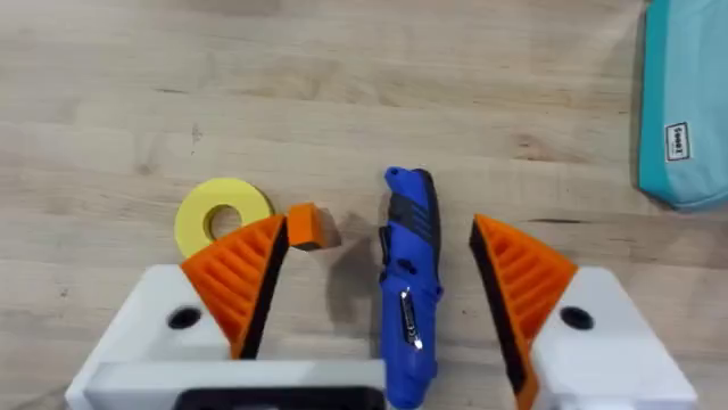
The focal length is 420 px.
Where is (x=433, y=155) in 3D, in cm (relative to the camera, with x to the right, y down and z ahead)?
(6.4, -4.4, 41.3)

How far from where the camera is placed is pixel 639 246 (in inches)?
15.55

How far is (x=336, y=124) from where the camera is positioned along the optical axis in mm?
419

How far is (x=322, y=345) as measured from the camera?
382 millimetres

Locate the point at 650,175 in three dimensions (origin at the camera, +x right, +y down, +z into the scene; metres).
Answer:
(0.263, -0.022, 0.389)

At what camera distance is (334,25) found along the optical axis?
43.8 centimetres

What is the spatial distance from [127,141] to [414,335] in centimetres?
33.6

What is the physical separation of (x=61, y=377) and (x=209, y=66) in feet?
1.069

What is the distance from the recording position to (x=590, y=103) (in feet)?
1.380

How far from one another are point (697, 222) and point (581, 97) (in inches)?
6.37

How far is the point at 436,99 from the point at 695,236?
28.0cm

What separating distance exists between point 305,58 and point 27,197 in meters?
0.307

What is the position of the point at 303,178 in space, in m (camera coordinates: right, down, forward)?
(-0.065, -0.021, 0.410)

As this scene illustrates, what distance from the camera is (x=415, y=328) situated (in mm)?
342

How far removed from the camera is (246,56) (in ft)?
1.422

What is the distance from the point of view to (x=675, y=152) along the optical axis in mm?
367

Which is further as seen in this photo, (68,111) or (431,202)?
(68,111)

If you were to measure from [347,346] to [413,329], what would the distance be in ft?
0.244

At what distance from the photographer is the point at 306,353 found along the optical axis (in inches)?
15.00

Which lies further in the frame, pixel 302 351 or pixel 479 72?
pixel 479 72

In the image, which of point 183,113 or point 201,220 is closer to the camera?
point 201,220
